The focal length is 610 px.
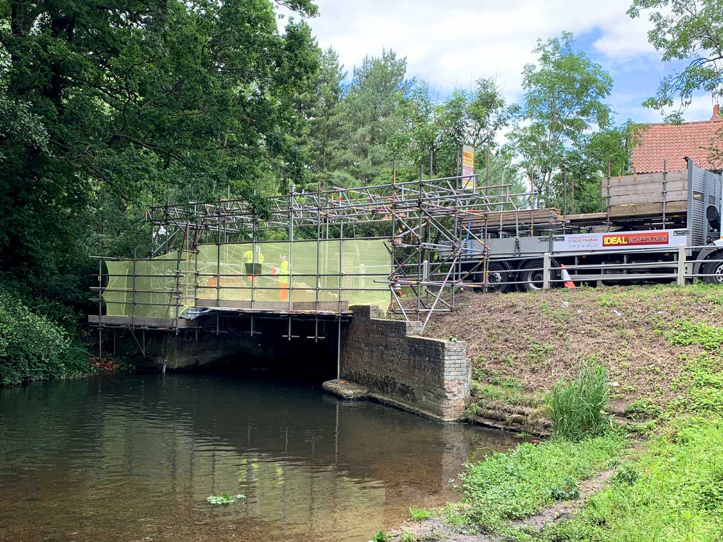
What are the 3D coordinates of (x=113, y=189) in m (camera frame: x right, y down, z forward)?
(-7.07, -2.33, 17.44)

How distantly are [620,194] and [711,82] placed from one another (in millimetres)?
5981

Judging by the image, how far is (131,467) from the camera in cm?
865

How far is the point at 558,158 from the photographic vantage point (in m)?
26.8

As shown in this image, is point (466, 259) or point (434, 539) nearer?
point (434, 539)

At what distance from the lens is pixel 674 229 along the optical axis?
48.5ft

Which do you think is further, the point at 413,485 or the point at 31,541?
the point at 413,485

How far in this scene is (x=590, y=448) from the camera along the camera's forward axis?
8.33 metres

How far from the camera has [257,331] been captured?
1841 cm

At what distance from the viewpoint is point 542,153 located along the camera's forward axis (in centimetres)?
2761

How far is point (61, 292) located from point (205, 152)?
6818 millimetres

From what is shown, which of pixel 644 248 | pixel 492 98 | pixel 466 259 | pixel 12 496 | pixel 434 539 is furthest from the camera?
pixel 492 98

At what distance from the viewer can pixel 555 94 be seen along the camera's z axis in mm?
27094

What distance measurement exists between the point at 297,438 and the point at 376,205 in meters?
7.61

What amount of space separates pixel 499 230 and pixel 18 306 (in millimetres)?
13964

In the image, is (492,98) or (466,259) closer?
(466,259)

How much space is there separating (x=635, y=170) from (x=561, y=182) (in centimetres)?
313

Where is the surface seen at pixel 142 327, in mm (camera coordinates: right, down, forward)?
(-6764, 1740, 18891)

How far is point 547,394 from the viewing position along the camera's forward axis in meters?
10.6

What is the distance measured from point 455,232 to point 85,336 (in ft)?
41.3

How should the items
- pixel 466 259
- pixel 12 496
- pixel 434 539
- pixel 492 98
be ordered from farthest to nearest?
pixel 492 98
pixel 466 259
pixel 12 496
pixel 434 539

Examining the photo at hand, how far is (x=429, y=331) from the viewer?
14.5 metres

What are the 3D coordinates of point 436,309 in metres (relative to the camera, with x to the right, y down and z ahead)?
(1.91, 0.99, 15.60)
